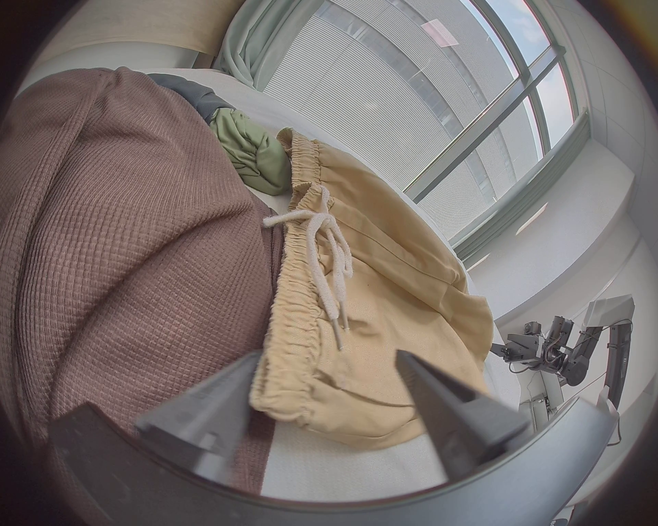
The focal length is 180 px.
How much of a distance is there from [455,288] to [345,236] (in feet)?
0.580

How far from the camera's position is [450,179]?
1177 millimetres

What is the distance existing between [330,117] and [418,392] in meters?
1.284

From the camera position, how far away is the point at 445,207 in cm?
137.3

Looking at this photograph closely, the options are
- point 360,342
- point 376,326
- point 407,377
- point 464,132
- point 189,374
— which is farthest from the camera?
point 464,132

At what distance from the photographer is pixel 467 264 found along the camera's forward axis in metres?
1.728

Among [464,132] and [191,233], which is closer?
[191,233]

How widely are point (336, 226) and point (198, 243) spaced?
10.7cm

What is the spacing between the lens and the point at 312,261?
12.1cm

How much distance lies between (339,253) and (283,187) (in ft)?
0.347

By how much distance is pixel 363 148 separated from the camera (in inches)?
42.50

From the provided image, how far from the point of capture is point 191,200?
0.235ft

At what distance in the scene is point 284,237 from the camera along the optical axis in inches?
5.47

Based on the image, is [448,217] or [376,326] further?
[448,217]

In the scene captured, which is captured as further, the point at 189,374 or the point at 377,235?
the point at 377,235

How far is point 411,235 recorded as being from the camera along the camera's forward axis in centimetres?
18.0

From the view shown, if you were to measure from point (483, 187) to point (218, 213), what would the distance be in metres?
1.939

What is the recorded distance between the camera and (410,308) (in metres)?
0.198

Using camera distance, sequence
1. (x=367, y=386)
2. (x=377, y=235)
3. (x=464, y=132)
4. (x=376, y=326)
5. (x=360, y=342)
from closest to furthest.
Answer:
(x=367, y=386)
(x=360, y=342)
(x=376, y=326)
(x=377, y=235)
(x=464, y=132)

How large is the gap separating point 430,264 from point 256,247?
18.1cm

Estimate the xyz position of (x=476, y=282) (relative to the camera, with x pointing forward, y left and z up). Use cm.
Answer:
(163.8, -166.5, -22.1)

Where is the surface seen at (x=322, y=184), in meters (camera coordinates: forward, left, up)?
(0.170, 0.007, 0.079)

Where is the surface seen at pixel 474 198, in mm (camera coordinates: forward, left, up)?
(1284, -1337, 593)
